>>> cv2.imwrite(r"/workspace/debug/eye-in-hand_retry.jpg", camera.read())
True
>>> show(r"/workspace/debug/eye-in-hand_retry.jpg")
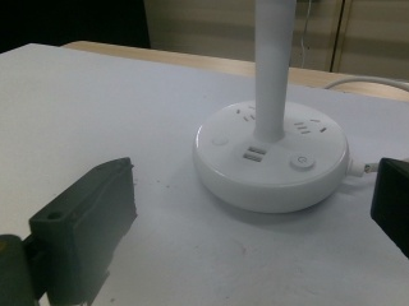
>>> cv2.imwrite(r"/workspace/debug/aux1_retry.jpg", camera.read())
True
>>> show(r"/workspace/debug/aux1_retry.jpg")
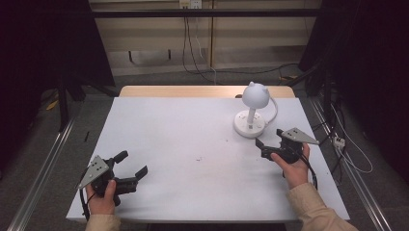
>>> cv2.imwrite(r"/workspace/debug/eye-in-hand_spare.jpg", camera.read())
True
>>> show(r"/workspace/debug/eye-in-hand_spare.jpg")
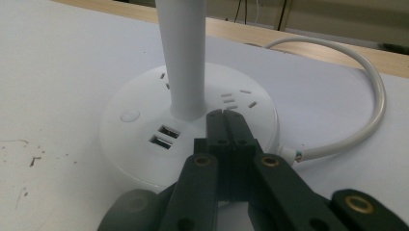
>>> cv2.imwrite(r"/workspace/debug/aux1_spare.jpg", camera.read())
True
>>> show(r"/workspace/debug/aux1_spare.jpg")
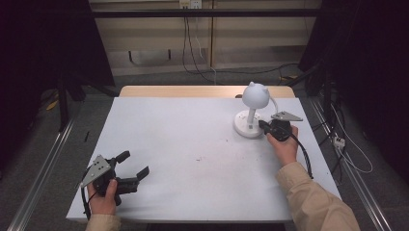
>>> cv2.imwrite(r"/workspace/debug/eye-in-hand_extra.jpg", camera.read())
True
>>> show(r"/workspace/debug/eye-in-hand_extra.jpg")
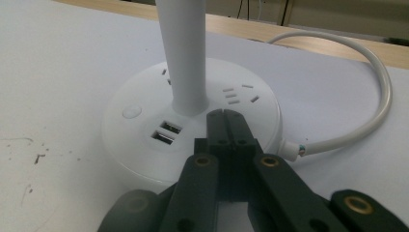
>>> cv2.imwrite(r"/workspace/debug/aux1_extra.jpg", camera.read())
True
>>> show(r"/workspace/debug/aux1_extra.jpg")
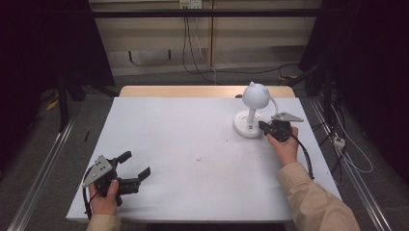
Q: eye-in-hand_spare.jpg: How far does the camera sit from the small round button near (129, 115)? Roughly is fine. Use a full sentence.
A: By my estimate, the small round button near (129, 115) is 5 inches from the camera.
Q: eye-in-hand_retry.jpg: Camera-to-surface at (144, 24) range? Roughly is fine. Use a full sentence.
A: Along the camera's viewing axis, the surface at (144, 24) is 51 inches out.
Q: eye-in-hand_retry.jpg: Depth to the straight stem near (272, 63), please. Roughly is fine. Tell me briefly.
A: The straight stem near (272, 63) sits 7 inches from the camera.
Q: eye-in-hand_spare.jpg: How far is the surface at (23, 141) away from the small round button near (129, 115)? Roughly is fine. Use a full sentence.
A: The estimated distance from the small round button near (129, 115) to the surface at (23, 141) is 4 inches.
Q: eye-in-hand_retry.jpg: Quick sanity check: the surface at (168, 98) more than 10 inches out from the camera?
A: Yes.
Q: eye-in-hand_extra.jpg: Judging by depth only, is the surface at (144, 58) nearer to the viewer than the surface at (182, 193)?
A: No.
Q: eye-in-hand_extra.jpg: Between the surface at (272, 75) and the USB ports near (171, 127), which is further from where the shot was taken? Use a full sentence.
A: Between the USB ports near (171, 127) and the surface at (272, 75), the object deeper in the scene is the surface at (272, 75).
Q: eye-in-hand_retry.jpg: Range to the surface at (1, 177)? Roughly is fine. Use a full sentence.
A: The distance from the camera to the surface at (1, 177) is 10 inches.
